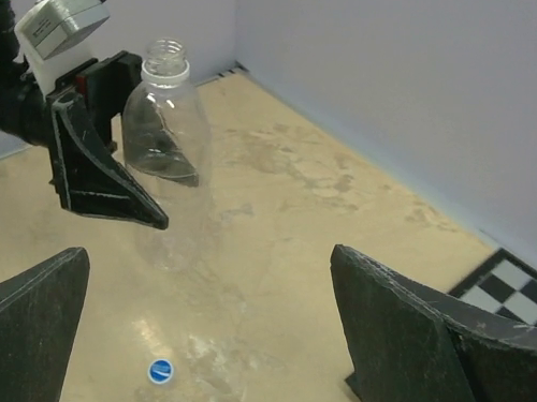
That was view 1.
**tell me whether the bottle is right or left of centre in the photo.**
Left

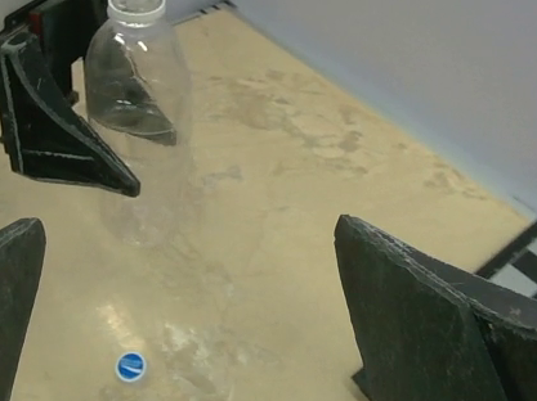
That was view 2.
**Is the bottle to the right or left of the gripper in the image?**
Left

